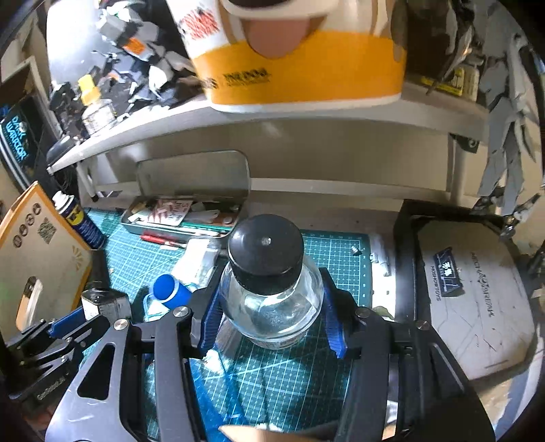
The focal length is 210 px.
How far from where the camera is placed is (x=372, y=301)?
0.153 meters

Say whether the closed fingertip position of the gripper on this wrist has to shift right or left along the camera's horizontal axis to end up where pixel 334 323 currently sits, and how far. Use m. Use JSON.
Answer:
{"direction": "right", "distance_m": 0.024}

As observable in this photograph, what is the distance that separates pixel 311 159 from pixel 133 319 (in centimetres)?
26.1

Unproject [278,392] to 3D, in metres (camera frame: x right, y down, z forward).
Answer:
(0.006, 0.129, 0.117)

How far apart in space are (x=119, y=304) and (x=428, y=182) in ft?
1.162

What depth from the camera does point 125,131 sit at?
148 mm

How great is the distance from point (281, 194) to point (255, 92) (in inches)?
6.69

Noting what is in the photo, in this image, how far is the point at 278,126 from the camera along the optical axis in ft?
0.674

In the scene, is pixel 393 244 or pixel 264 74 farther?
pixel 393 244

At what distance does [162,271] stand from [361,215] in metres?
0.228

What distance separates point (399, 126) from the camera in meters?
0.173

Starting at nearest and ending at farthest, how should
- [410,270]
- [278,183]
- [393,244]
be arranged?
[410,270], [393,244], [278,183]

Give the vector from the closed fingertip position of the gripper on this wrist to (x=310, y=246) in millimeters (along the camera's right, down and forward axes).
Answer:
(38, -10, 73)

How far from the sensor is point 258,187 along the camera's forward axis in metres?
0.245

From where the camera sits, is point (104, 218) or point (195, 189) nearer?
point (195, 189)

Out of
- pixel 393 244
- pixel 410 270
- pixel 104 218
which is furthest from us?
pixel 104 218

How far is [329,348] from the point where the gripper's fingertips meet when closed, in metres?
0.077

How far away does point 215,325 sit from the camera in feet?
0.268

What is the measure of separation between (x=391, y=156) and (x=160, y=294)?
242 mm

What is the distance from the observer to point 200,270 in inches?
7.14

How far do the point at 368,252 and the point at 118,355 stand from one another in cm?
20.2

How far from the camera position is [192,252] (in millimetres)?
191

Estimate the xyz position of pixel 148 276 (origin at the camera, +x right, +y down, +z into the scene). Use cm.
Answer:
(-14.1, 6.6, 20.6)

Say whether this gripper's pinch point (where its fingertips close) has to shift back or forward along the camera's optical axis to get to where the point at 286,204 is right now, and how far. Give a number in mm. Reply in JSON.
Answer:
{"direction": "forward", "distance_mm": 107}

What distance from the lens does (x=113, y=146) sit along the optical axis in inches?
6.43

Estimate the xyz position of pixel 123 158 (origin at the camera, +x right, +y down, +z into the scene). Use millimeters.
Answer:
(-259, -106, 292)
